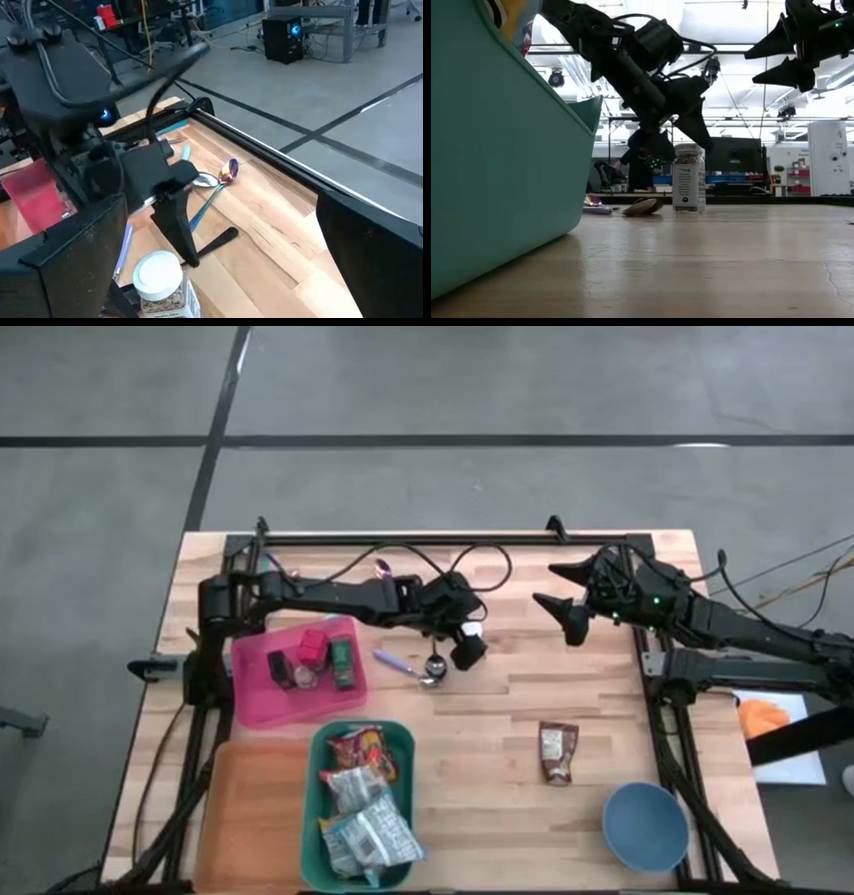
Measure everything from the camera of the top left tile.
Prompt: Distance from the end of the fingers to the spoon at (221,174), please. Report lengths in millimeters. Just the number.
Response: 411

